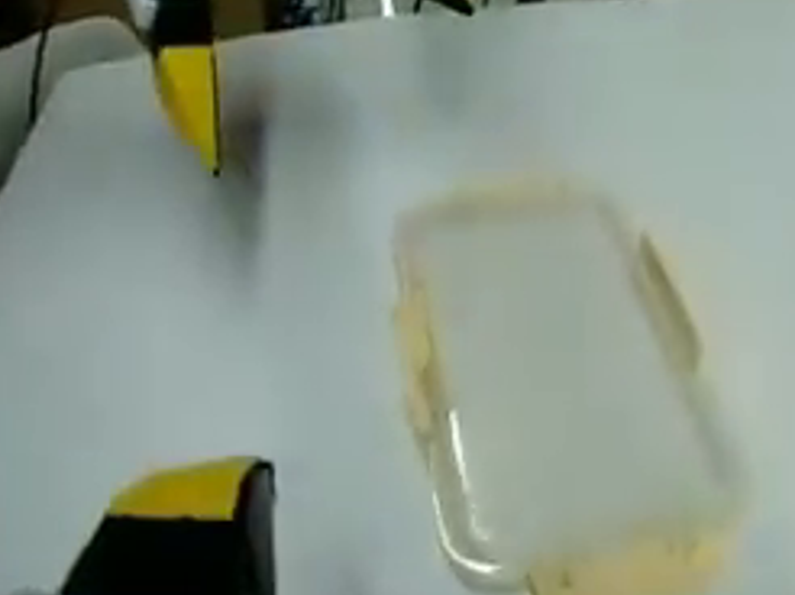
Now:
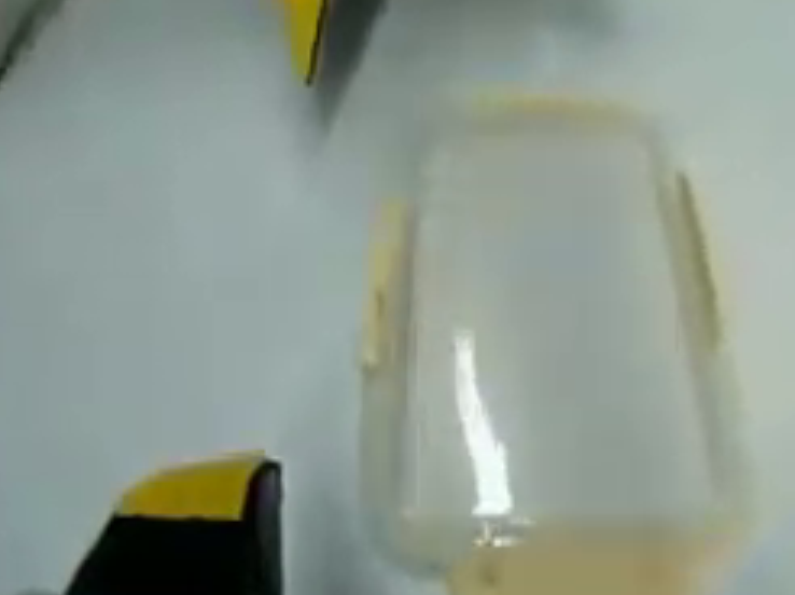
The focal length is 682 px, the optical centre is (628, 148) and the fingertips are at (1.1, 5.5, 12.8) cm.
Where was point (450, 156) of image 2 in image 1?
[429, 250]
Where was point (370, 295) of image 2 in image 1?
[408, 372]
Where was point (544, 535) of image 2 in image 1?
[585, 541]
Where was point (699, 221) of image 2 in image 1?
[667, 273]
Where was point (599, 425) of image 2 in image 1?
[610, 447]
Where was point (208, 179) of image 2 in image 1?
[212, 295]
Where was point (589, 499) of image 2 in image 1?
[611, 507]
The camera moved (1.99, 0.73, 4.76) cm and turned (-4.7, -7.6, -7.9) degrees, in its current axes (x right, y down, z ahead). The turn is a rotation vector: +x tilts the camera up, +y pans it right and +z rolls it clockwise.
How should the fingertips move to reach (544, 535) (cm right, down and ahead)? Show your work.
Same point in image 1: (585, 541)
Lens distortion: significant, but it mostly cancels in the depth
Corrected for the turn = (585, 541) rotated by (4.7, 7.6, 7.9) degrees = (628, 465)
Disparity in x = 628 - 544 = 84 px
Pixels from centre = 628 - 628 = 0 px
Depth = (focal length · move right - pixels from centre · move ahead) / disparity = (682 · 1.99 - 0 · 4.76) / 84 = (1357.18 - 0) / 84 = 1357.18 / 84 = 16.2 cm
Right of the camera ≈ -2.3 cm
Down from the camera ≈ 10.4 cm
Offset = (right, down, depth) - fingertips = (-2.3, 10.4, 16.2) - (1.1, 5.5, 12.8) = (-3.4, 4.9, 3.4) cm
Between the fingers? no
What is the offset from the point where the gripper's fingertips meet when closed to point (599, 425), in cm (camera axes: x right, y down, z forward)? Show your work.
Same point in image 1: (610, 447)
Lens distortion: significant, but it mostly cancels in the depth
Corrected for the turn = (610, 447) rotated by (4.7, 7.6, 7.9) degrees = (664, 384)
Disparity in x = 664 - 599 = 65 px
Pixels from centre = 664 - 628 = 36 px
Depth = (focal length · move right - pixels from centre · move ahead) / disparity = (682 · 1.99 - 36 · 4.76) / 65 = (1357.18 - 171.36) / 65 = 1185.82 / 65 = 18.2 cm
Right of the camera ≈ -0.8 cm
Down from the camera ≈ 7.9 cm
Offset = (right, down, depth) - fingertips = (-0.8, 7.9, 18.2) - (1.1, 5.5, 12.8) = (-1.9, 2.4, 5.4) cm
Between the fingers? no
